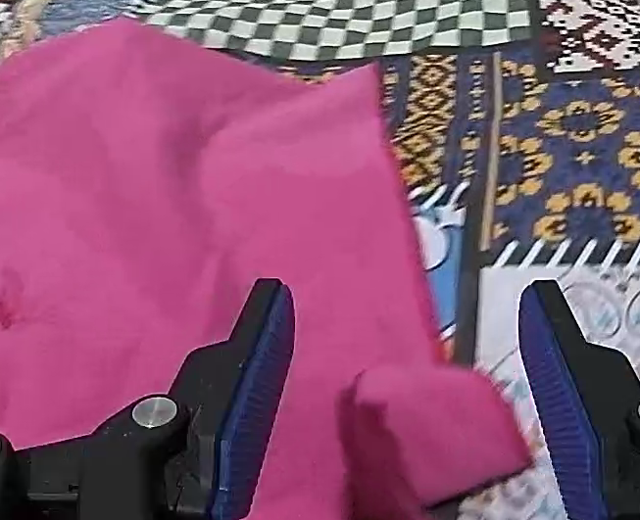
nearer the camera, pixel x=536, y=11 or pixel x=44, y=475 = pixel x=44, y=475
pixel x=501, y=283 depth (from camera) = 8.7 in
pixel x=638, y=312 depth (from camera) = 7.7 in
